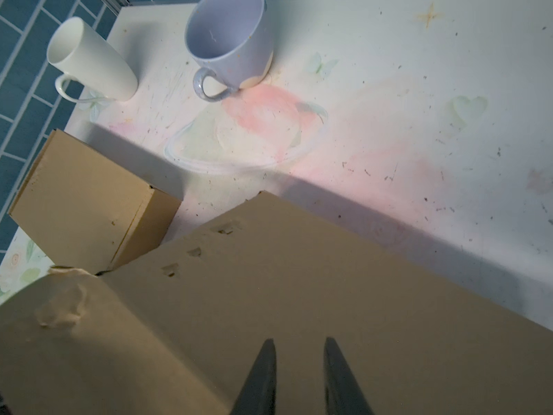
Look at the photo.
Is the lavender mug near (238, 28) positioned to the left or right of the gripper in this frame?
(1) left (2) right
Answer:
1
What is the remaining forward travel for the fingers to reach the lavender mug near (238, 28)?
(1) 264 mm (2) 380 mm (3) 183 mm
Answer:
2
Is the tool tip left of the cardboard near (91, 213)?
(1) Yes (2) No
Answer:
2
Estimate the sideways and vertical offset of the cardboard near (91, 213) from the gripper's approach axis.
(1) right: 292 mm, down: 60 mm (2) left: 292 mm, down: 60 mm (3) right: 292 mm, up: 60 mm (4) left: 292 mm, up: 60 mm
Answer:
2
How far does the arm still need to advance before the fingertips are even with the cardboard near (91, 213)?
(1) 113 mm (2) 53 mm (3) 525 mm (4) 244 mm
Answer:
4
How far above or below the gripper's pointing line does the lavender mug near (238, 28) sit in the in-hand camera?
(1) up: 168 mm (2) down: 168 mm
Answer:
1
